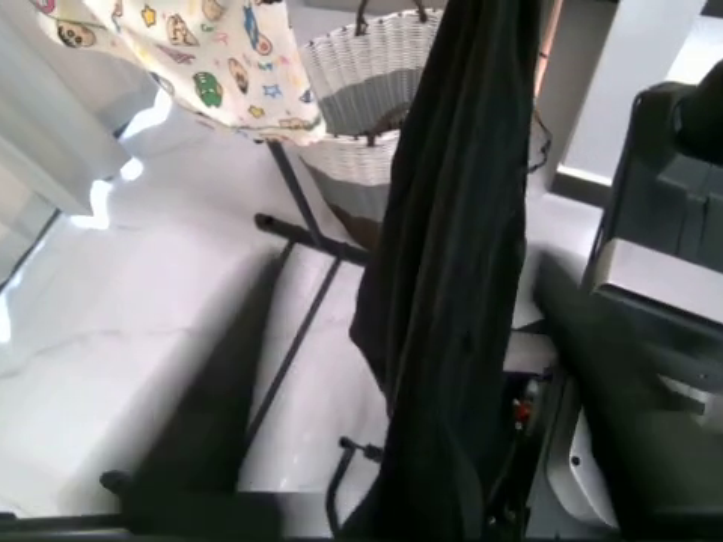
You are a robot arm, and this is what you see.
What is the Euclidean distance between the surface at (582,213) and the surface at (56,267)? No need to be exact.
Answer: 142 centimetres.
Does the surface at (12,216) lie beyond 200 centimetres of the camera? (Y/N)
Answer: N.
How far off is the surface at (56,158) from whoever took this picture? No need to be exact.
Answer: 133 centimetres.
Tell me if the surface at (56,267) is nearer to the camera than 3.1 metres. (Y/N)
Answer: Y.
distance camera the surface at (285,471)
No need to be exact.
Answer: 108 centimetres.
